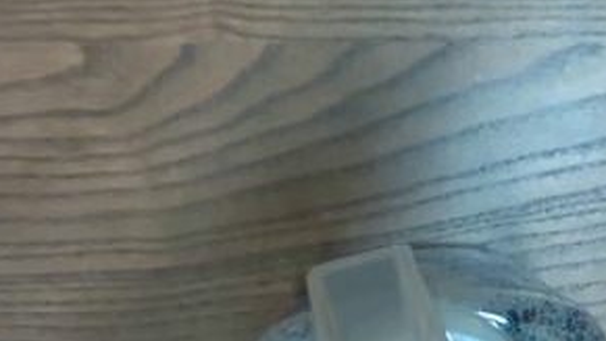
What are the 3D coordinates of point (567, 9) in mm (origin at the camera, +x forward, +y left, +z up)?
(233, -96, 59)

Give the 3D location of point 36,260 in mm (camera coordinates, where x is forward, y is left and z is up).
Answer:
(265, 92, -32)

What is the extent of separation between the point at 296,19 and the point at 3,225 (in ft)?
0.418

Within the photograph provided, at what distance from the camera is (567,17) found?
233mm

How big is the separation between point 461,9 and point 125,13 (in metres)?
0.121

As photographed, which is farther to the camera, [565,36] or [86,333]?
[86,333]

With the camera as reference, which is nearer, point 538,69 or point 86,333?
point 538,69

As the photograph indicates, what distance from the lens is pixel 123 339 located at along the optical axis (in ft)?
0.849

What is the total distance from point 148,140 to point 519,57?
0.137 metres

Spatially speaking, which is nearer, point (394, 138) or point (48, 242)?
point (394, 138)

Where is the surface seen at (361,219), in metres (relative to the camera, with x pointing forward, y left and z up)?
(0.245, -0.022, -0.018)

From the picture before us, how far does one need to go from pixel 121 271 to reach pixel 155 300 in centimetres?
1.6

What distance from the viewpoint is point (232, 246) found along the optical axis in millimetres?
253

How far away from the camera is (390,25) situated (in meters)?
0.244

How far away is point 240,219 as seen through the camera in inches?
9.94

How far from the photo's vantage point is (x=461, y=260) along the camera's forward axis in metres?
0.239

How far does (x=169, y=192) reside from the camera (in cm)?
25.7

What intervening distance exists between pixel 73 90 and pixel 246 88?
0.202 ft

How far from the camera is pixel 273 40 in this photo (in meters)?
0.252

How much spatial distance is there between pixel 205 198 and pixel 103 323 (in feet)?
0.186

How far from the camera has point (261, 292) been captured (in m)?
0.251
